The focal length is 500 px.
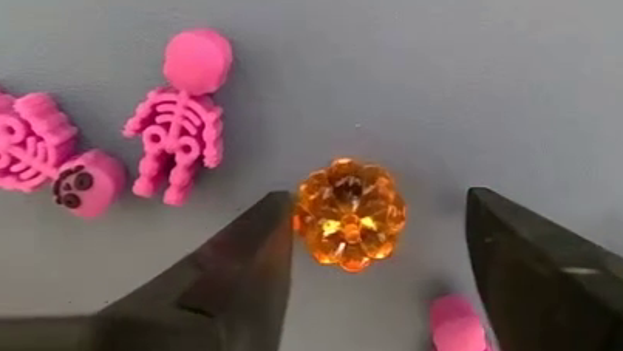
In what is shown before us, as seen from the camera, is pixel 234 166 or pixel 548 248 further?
pixel 234 166

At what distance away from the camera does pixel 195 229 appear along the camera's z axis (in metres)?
0.113

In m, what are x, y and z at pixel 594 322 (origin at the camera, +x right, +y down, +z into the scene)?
(0.036, 0.019, 0.064)

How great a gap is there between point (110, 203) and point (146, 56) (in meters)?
0.030

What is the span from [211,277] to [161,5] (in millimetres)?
58

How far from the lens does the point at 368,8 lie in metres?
0.098

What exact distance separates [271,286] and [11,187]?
5.6cm

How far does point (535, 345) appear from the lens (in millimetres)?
79

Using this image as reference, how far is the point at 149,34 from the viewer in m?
0.100

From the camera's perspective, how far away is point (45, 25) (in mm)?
99

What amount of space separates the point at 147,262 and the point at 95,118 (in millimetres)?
34

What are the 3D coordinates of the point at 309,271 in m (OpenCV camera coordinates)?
(0.000, 0.021, 0.116)

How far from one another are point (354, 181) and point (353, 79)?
2.1 centimetres

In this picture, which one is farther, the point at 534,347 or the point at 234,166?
the point at 234,166

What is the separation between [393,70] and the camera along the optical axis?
4.02 inches

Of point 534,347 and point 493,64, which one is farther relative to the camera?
point 493,64

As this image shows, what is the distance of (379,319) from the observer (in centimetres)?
12.0

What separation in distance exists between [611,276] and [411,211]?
4.8cm

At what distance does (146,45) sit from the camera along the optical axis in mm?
101

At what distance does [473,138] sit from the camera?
10.7cm

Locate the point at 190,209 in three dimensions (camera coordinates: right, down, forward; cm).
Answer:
(-2.6, 0.7, 11.1)
